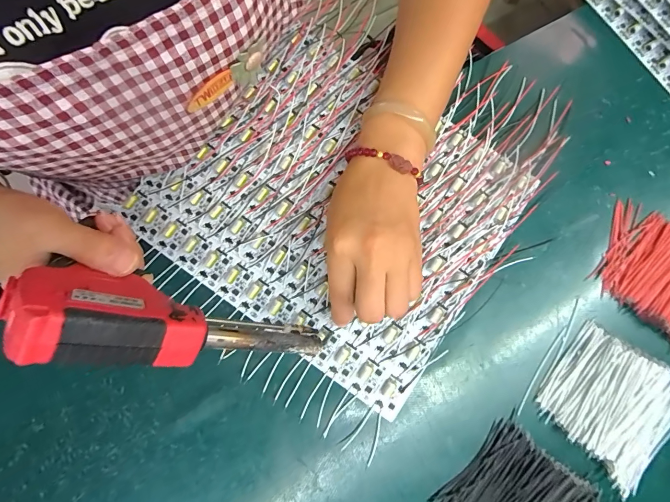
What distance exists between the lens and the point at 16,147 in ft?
0.666

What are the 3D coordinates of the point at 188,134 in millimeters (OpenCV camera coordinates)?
(-111, -89, 267)

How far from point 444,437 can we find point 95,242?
0.933 ft

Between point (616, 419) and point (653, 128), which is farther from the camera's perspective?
point (653, 128)

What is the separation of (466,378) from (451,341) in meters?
0.032

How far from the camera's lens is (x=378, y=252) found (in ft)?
0.752

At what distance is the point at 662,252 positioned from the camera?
0.981 ft

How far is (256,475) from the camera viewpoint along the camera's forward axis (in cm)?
28.9

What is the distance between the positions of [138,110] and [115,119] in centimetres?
1.5

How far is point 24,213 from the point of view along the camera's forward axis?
0.204 meters

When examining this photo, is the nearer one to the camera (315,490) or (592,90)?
(315,490)

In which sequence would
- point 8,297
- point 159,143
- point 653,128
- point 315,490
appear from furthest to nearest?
point 653,128, point 315,490, point 159,143, point 8,297

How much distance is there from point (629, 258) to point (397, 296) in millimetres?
224

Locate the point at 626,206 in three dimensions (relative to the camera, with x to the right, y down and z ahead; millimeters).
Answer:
(261, -40, 309)

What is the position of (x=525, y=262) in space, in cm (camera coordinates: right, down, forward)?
(16.7, 1.0, 30.5)

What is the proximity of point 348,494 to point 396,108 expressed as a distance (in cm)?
29.9

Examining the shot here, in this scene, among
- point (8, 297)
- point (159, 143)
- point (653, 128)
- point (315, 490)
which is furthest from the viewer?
point (653, 128)

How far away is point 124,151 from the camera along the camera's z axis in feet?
0.813

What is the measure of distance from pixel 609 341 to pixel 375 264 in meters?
0.217

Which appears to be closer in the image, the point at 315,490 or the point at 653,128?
the point at 315,490

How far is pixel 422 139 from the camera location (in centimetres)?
26.5

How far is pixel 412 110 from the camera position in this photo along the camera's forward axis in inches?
10.26

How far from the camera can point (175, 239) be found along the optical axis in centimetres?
31.1
